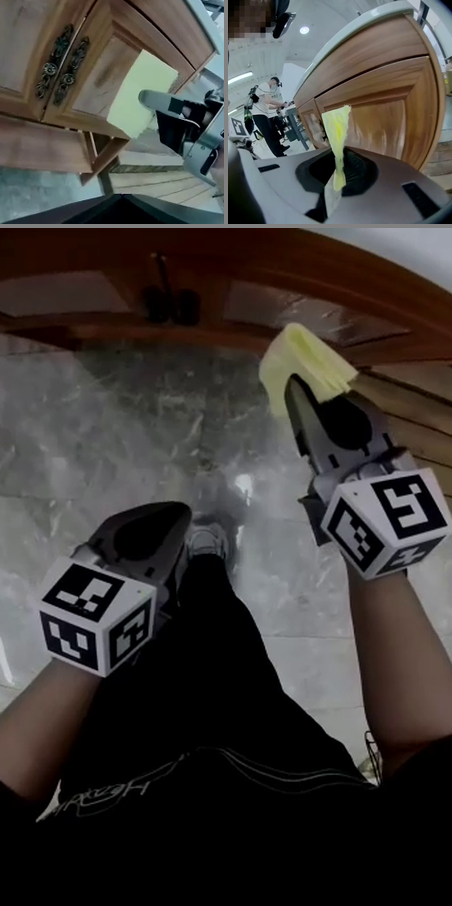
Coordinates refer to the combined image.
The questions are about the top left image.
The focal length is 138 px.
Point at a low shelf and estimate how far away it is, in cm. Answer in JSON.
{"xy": [5, 146], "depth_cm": 41.3}
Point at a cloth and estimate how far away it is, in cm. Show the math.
Location: (134, 95)
Opposite edges: (120, 128), (160, 60)
Span in the image = √((160 − 120)² + (128 − 60)²) = 79 px
Real span ≈ 13.8 cm
Distance = focal length × real span / span in the image = 138 × 13.8 / 79 = 24.1 cm
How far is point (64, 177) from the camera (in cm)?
60.9
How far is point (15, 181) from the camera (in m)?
0.461
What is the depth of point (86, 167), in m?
0.577
